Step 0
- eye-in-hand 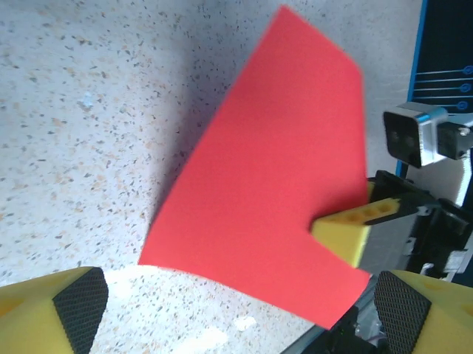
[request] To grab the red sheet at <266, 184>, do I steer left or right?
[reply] Looks like right.
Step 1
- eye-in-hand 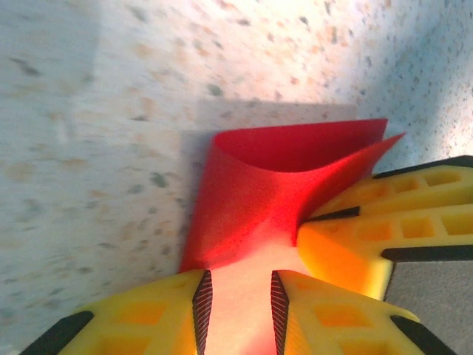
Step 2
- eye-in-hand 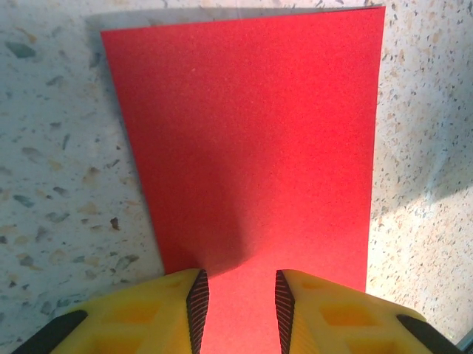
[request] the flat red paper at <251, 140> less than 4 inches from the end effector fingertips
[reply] Yep
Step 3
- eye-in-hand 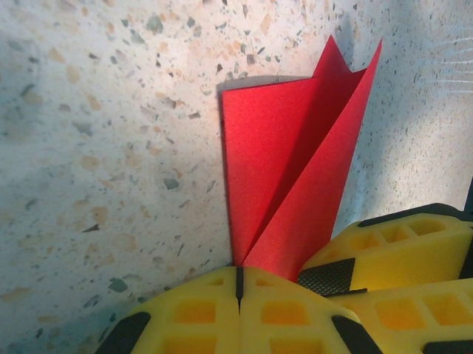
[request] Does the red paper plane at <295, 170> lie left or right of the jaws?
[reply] It's right for the red paper plane at <295, 170>.
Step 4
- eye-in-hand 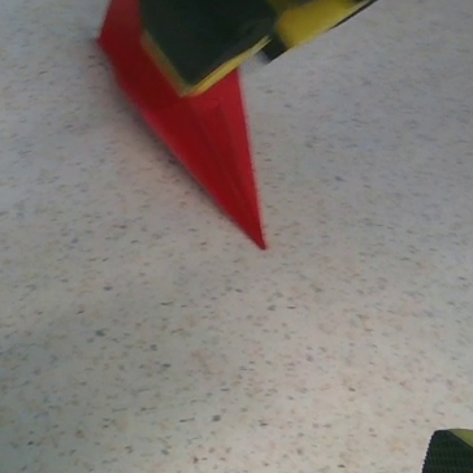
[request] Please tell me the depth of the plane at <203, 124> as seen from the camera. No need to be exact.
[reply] 12 inches or so.
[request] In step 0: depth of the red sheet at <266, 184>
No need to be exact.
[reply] That's 8 inches.
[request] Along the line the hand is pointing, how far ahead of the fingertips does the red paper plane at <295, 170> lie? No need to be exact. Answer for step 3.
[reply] Close to 1 inch.
